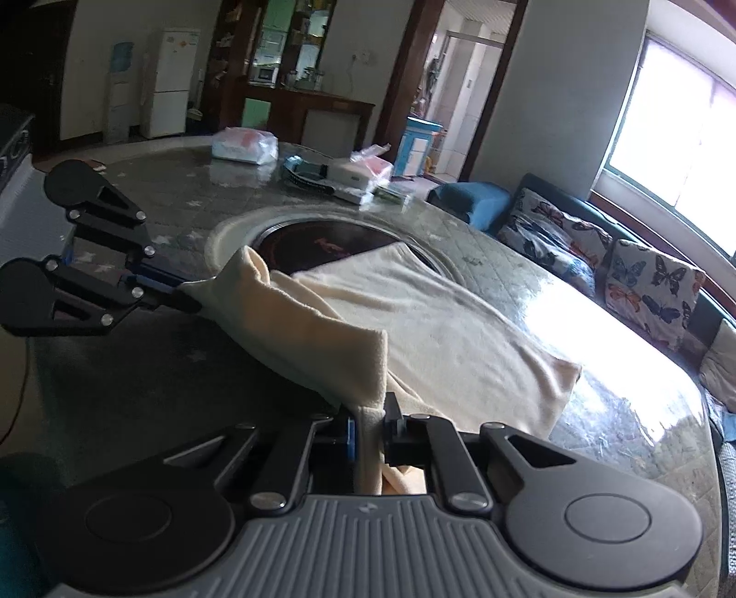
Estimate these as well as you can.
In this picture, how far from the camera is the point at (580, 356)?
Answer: 0.38 m.
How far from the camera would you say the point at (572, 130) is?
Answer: 1.58 m.
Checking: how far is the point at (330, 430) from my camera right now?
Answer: 0.10 m.
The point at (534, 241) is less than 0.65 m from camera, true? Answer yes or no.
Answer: No.
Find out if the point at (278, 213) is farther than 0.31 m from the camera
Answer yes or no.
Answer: Yes.
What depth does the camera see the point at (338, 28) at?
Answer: 2.14 m.
